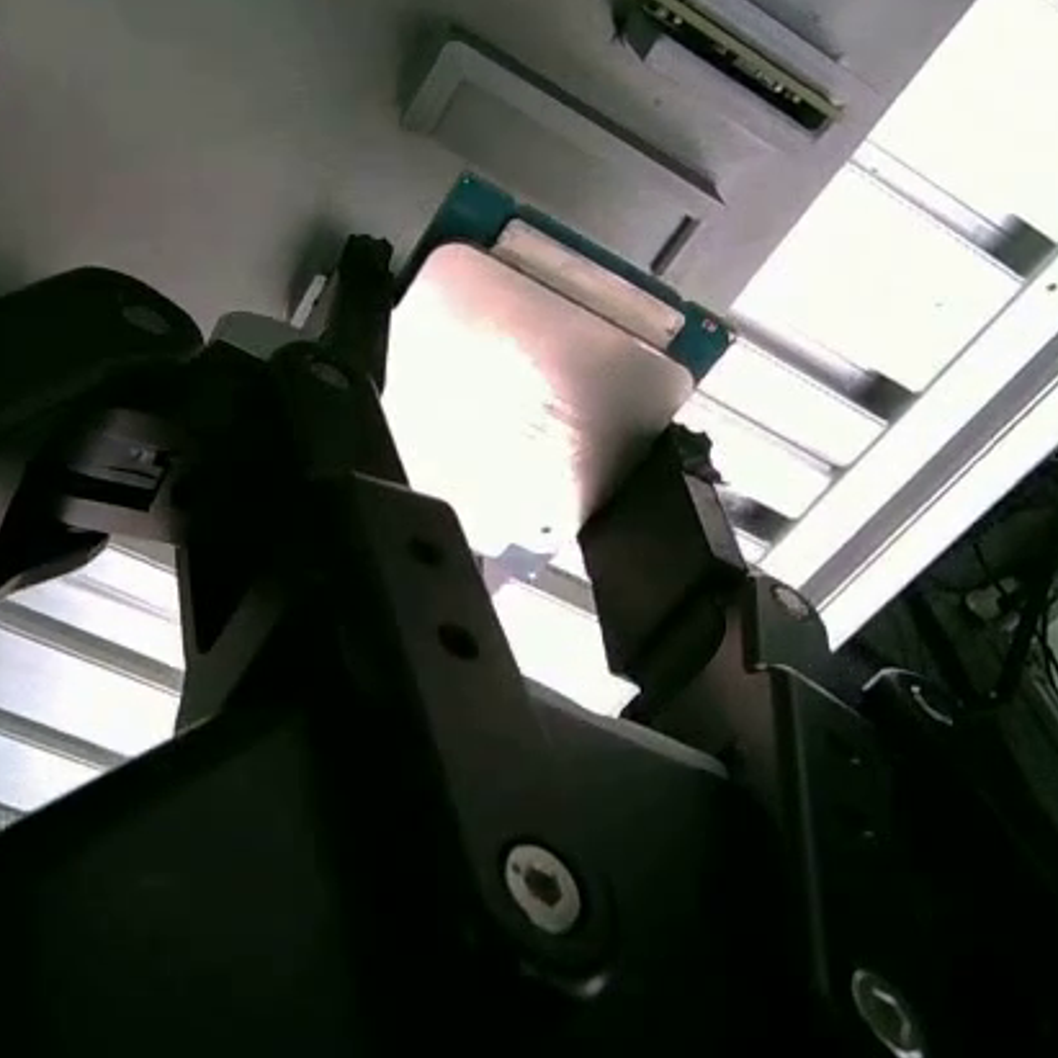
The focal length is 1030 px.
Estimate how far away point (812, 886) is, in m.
0.07
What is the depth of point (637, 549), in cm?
14.3
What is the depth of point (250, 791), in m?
0.07
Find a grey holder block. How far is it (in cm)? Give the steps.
Location: (480, 101)
Endpoints: (425, 73), (692, 234)
Size in the image = sqrt((692 - 425)**2 + (234 - 73)**2) = 312 px
Physical size ~ 5.5 cm
Distance = focal length * physical size / size in the image = 1030 * 5.5 / 312 = 18.2 cm
